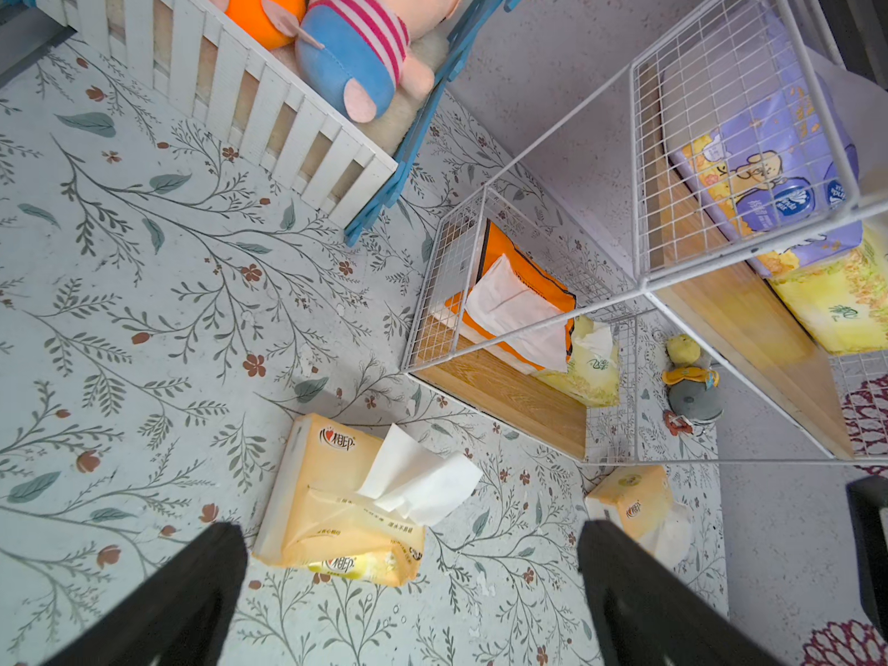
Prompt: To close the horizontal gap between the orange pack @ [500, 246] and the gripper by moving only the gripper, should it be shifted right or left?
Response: right

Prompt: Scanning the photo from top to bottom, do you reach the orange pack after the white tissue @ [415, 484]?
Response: no

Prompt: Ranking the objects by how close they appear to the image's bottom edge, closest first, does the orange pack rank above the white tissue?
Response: no

